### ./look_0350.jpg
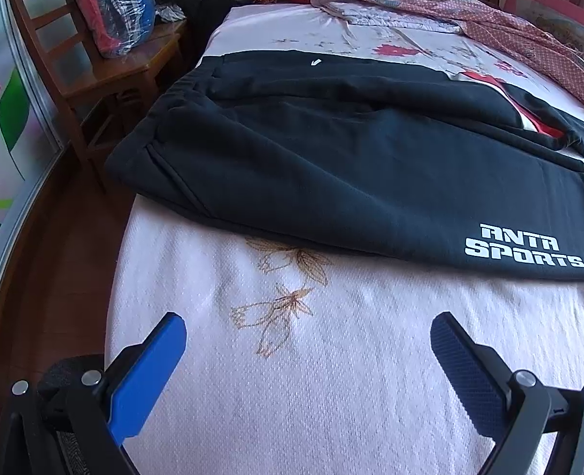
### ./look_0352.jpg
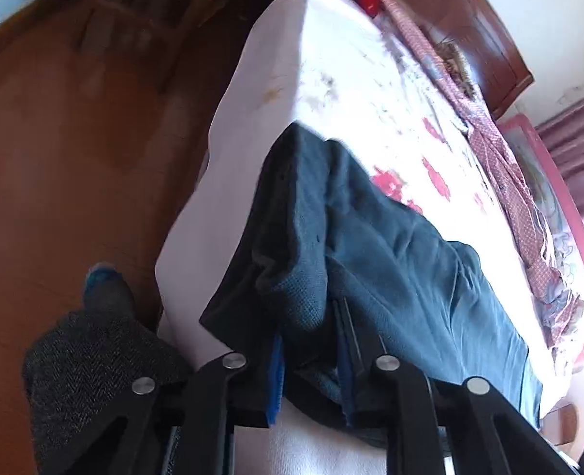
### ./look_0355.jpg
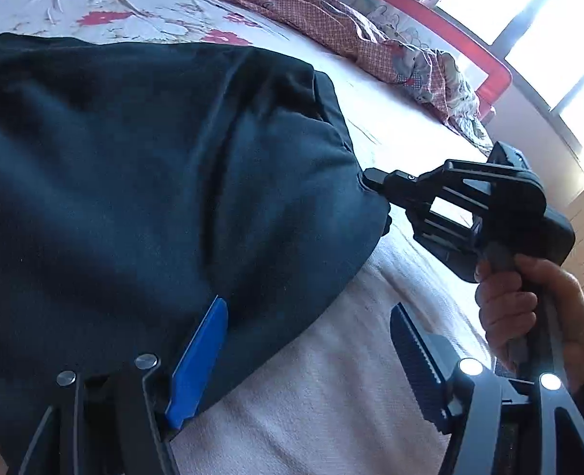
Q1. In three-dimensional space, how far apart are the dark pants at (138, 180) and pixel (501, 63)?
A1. approx 61.5 in

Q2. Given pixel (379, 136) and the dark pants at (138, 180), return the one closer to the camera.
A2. The dark pants at (138, 180) is closest.

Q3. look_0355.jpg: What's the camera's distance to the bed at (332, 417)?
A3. The bed at (332, 417) sits about 5.4 in away.

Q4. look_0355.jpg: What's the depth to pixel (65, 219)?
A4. 4.5 in.

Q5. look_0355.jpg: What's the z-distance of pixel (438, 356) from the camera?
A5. I'd say 3.2 in.

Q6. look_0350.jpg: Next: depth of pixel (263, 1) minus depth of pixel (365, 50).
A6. Looks like 17.4 in.

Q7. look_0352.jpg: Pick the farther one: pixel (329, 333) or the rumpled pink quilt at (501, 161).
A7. That would be the rumpled pink quilt at (501, 161).

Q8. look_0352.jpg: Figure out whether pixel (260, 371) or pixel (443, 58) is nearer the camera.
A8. That's pixel (260, 371).

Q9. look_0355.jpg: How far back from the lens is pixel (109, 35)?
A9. Roughly 10.8 in from the viewpoint.

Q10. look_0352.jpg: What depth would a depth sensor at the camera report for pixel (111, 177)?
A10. Its depth is about 24.4 in.

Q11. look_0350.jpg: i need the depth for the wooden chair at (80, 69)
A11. 30.1 in, roughly.

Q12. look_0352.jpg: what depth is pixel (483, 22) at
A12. It's about 48.5 in away.

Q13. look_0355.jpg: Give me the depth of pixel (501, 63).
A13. 38.0 in or so.

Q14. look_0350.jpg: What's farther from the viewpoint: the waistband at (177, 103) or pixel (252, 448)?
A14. The waistband at (177, 103) is the farther one.

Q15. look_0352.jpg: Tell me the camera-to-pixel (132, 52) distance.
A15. 30.2 in.

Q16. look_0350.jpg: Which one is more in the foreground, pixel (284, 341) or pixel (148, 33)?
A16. Pixel (284, 341) sits closer.

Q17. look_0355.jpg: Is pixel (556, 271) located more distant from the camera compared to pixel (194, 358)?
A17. Yes.

